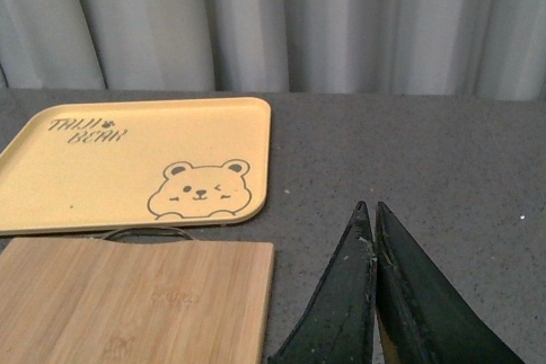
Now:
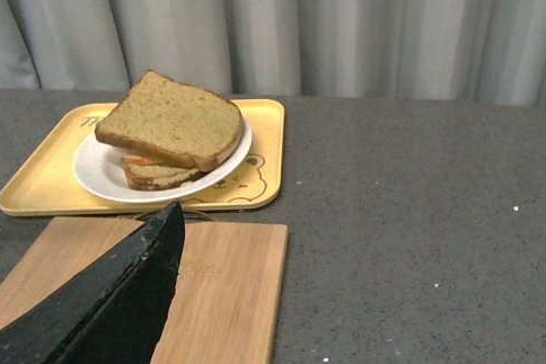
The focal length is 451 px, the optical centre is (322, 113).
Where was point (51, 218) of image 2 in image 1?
[10, 238]
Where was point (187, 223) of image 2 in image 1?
[163, 243]
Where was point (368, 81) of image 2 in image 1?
[360, 76]
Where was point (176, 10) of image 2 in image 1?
[151, 2]
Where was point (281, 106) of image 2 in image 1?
[267, 104]
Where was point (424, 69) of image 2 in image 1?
[421, 63]
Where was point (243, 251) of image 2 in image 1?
[224, 275]
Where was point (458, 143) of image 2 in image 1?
[458, 144]
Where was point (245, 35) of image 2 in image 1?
[227, 28]
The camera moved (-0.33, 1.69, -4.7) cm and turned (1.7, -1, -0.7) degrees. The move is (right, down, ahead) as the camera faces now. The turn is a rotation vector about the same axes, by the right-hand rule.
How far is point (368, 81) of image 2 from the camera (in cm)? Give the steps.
In image 1: (360, 76)
Lens distortion: small
With the camera's turn undone = (360, 76) rotated by (-1.7, 1, 0.7) degrees = (368, 90)
Parallax in y = 90 - 81 = 9 px, too small to triangulate
Depth by eye ~ 72.5 cm
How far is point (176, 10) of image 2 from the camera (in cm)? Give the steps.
In image 1: (151, 2)
Lens distortion: small
With the camera's turn undone = (151, 2) rotated by (-1.7, 1, 0.7) degrees = (162, 15)
Parallax in x = 162 - 176 = -14 px
Pixels from centre = 162 - 322 = -160 px
Depth = (focal length * move right - pixels from centre * move ahead) / parallax = (451 * (-0.33) - (-160) * (-4.7)) / (-14) = (-148.83 - 752) / (-14) = -900.83 / (-14) = 64.3 cm
